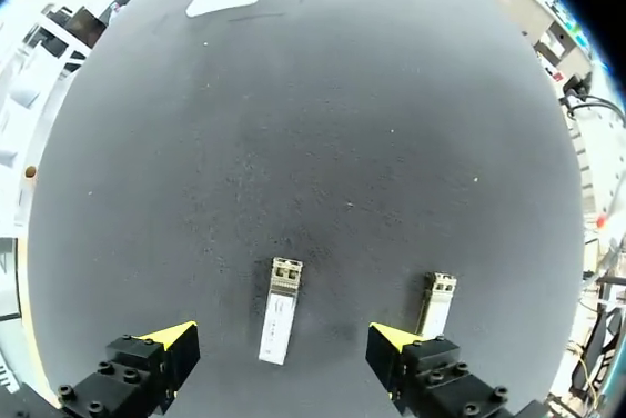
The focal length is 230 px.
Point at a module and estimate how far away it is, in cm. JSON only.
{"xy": [280, 295], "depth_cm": 11.6}
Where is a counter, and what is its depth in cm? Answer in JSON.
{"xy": [360, 136], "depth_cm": 12.0}
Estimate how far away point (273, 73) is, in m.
0.130
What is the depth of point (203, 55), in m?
0.140
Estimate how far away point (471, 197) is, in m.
0.106
